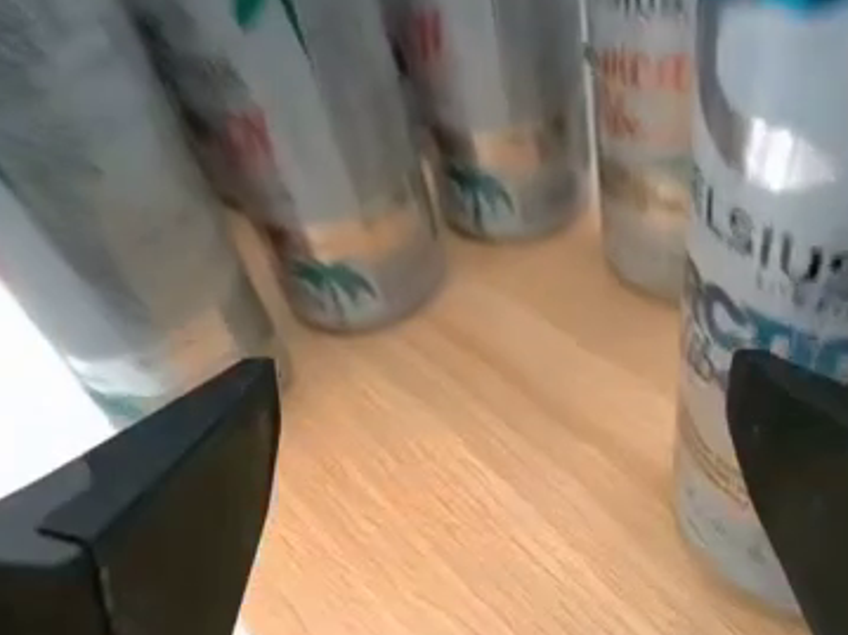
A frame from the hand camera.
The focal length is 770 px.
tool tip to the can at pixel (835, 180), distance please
52 millimeters
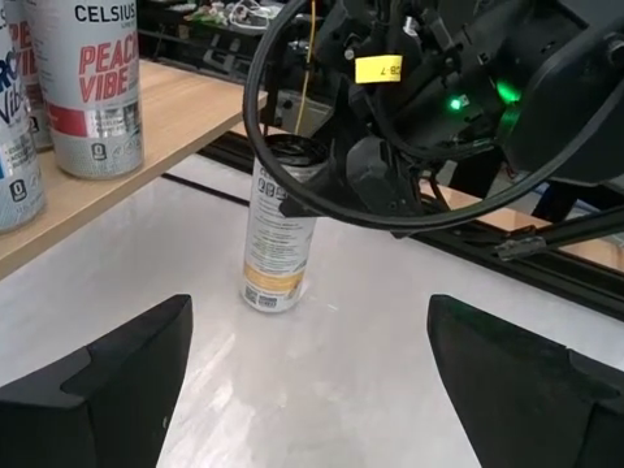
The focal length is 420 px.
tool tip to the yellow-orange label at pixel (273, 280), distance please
260 millimeters
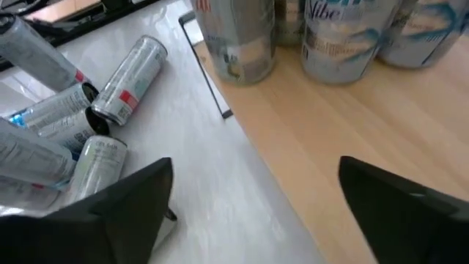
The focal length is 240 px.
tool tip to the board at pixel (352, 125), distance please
105 millimeters
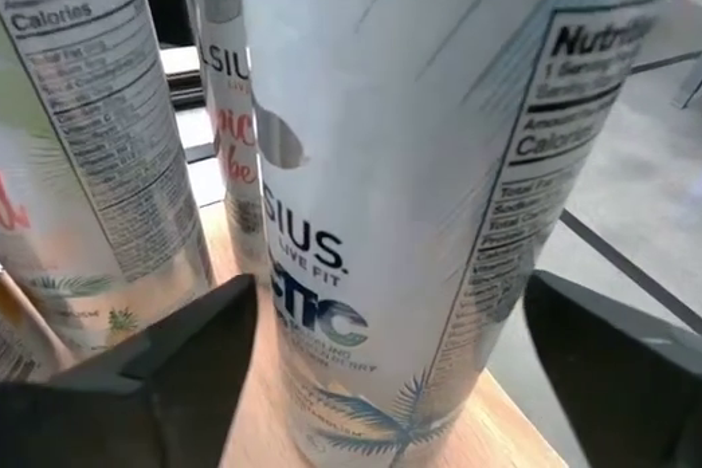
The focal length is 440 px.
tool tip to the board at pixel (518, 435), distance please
80 millimeters
